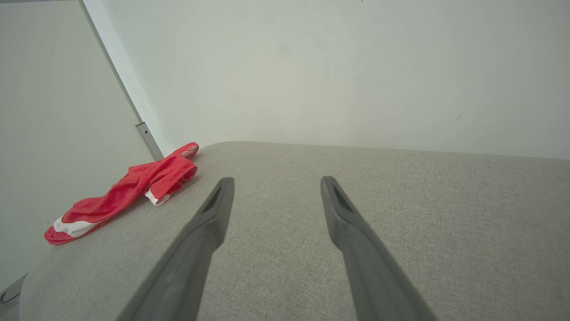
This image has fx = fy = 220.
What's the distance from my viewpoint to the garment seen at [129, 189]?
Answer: about 37.6 cm
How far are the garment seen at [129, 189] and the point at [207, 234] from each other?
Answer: about 38.8 cm
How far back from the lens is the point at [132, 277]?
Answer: about 23.8 cm
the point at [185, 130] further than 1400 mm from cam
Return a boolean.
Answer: false
